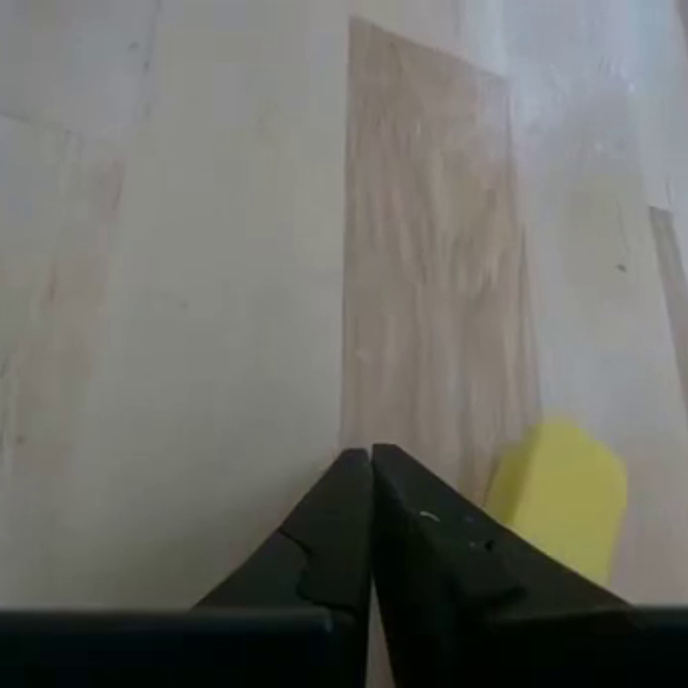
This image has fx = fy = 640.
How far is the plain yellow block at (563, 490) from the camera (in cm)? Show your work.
Physical size ≈ 2.9 cm
Opposite edges: (506, 452), (620, 528)
Size in the image = √((620 - 506)² + (528 - 452)²) = 137 px
Distance = focal length × physical size / size in the image = 640 × 2.9 / 137 = 13.5 cm
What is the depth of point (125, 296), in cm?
11.8
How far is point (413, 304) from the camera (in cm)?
14.4
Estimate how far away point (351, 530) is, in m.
0.074
